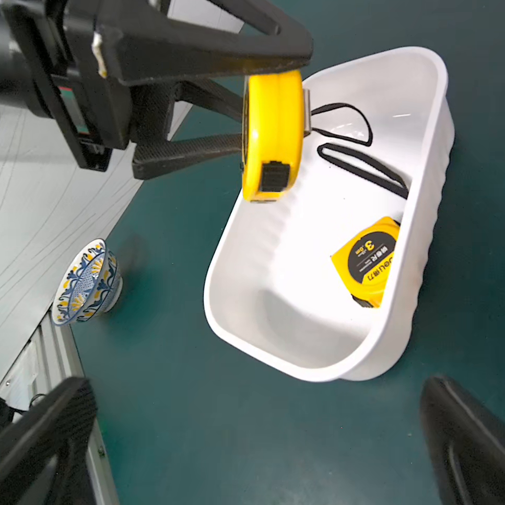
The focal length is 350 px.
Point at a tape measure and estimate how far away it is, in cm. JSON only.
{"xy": [274, 118], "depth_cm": 14.0}
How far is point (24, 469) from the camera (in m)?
0.074
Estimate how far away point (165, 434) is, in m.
0.335
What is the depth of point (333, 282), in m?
0.297
